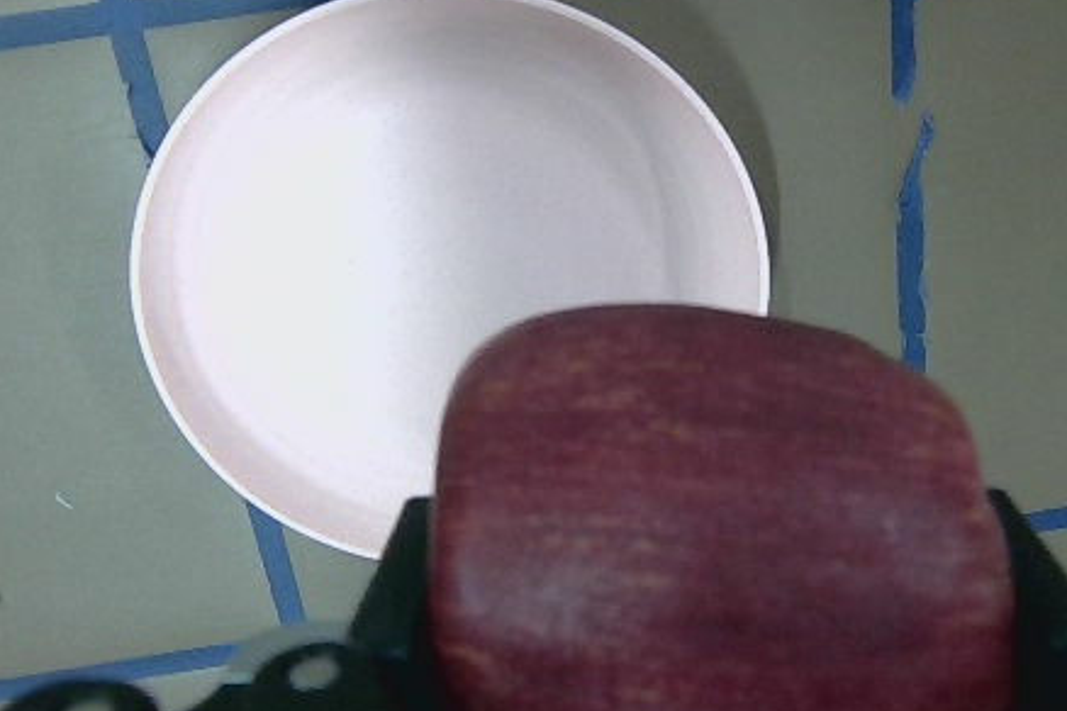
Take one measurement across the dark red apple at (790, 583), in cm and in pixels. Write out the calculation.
Real size ≈ 6.4 cm
Edges: (432, 583), (1009, 583)
Size in pixels = 1009 - 432 = 577 px
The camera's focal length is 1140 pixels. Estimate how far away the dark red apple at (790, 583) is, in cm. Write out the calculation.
Distance = focal length × real size / size in pixels = 1140 × 6.4 / 577 = 12.6 cm
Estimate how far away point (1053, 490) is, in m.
0.44
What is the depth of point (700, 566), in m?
0.12
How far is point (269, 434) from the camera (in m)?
0.38
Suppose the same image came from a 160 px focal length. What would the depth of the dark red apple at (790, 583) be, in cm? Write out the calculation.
Distance = focal length × real size / size in pixels = 160 × 6.4 / 577 = 1.8 cm
